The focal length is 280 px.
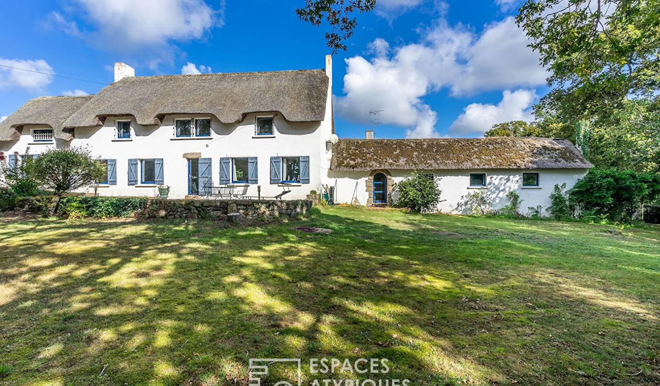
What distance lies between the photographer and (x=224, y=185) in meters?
15.0

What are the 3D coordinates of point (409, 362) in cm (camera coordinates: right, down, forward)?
(72, 153, 251)

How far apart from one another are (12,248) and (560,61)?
39.4ft

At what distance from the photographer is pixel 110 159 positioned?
612 inches

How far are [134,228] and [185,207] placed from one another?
182 centimetres

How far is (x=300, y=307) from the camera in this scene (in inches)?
141

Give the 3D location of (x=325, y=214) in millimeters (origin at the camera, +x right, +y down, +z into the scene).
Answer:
(-199, 910, 11492)

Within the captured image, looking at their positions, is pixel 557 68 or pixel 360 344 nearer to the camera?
pixel 360 344

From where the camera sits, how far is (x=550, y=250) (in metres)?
6.97

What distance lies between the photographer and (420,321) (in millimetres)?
3256

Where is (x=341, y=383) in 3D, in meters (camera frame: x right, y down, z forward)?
(0.09, 1.59, 2.32)

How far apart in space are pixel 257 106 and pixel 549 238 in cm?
1348

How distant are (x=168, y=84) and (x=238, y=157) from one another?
23.1 feet

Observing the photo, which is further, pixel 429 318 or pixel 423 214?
pixel 423 214

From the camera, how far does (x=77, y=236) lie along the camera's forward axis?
724 centimetres

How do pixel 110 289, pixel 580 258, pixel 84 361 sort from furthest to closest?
pixel 580 258, pixel 110 289, pixel 84 361

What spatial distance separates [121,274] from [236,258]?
1.86 m

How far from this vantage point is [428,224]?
10758mm

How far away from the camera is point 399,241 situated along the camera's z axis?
7453 millimetres

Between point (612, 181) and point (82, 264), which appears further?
point (612, 181)

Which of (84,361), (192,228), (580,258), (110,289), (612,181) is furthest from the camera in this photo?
(612,181)

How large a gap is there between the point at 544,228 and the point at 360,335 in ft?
37.6

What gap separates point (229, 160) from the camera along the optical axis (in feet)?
49.0
